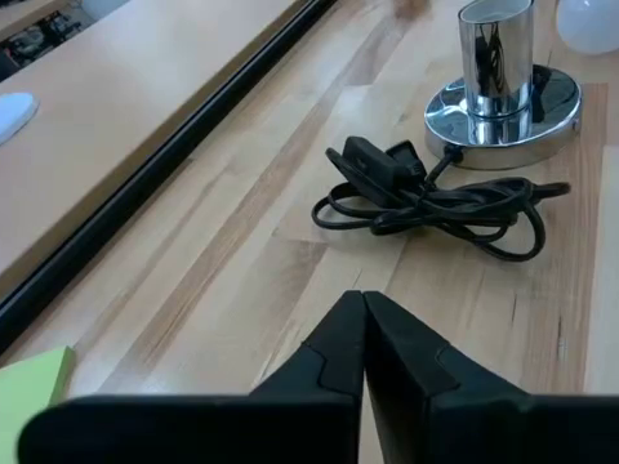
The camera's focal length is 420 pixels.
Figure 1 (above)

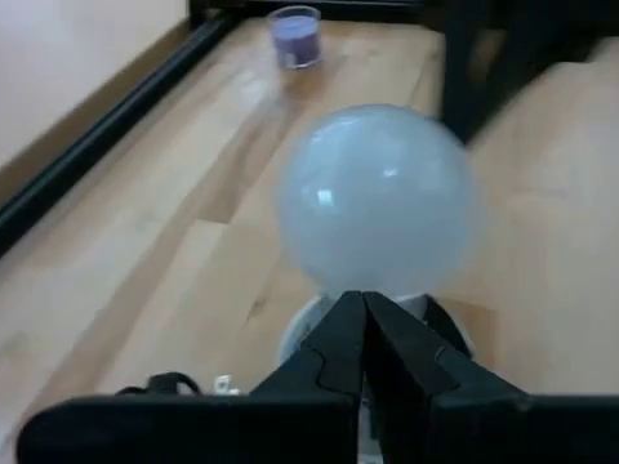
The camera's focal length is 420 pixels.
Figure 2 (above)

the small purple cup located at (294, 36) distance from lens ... 414 mm.
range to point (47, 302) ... 274 mm.
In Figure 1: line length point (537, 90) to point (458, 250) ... 128 mm.
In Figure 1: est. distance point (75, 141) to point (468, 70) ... 464 mm.
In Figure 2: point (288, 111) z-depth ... 385 mm.
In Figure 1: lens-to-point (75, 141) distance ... 516 mm.
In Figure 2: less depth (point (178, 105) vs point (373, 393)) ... Point (373, 393).
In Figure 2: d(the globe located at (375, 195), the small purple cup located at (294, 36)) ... 348 mm.
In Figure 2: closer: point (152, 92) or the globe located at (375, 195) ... The globe located at (375, 195).
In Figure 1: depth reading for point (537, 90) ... 263 mm.
